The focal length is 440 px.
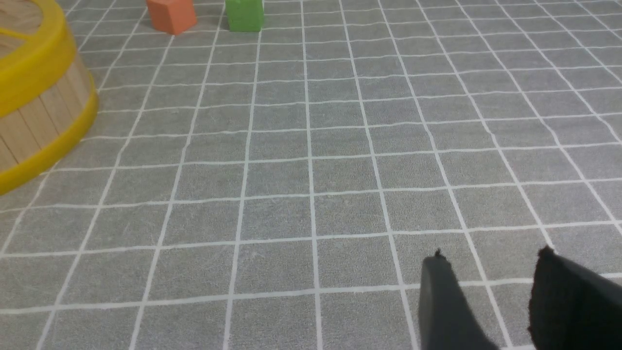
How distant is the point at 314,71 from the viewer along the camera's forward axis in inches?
17.60

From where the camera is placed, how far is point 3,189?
321mm

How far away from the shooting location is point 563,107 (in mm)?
391

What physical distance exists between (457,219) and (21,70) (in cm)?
31.4

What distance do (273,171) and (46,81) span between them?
0.18 metres

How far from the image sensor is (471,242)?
0.927ft

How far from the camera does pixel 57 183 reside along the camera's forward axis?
333 mm

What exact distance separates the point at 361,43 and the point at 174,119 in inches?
8.85

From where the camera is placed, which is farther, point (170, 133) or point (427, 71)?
point (427, 71)

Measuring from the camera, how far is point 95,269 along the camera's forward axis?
0.27 meters

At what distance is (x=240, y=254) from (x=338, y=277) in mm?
64

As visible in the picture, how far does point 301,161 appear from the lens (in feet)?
1.13

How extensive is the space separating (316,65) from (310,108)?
78 millimetres

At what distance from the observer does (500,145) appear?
1.161ft

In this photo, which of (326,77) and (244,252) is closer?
(244,252)

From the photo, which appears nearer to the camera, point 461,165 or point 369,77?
point 461,165

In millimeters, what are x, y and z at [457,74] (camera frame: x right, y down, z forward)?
(136, -108, 436)

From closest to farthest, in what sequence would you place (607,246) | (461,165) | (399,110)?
(607,246), (461,165), (399,110)

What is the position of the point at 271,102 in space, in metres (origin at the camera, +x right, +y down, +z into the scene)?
(-0.045, -0.075, 0.407)

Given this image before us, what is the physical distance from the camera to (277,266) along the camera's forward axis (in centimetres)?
27.2

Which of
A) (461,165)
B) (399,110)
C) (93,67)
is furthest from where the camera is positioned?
(93,67)

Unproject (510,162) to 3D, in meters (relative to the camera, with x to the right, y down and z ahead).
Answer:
(0.145, -0.016, 0.337)

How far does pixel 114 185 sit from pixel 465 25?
0.42 meters
